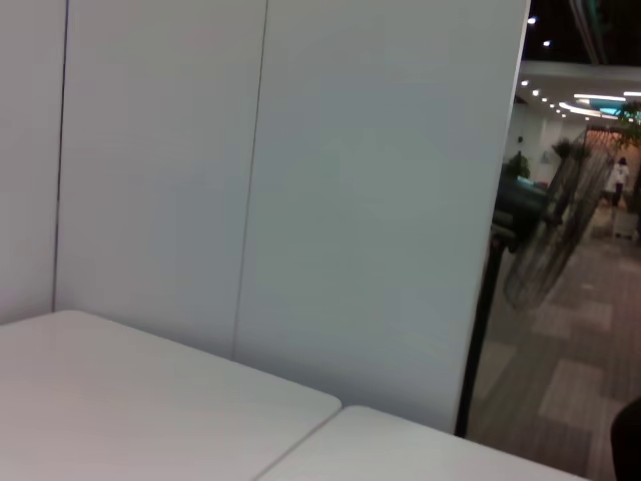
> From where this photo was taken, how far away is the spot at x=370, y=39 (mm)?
894 mm
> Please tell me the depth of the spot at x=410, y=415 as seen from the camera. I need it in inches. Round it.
37 in
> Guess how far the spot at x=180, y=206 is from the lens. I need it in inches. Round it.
42 in
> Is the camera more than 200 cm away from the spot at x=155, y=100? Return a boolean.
false
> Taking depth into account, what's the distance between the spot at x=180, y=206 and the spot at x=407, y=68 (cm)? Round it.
45 cm
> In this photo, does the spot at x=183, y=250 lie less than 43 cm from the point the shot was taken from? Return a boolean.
false
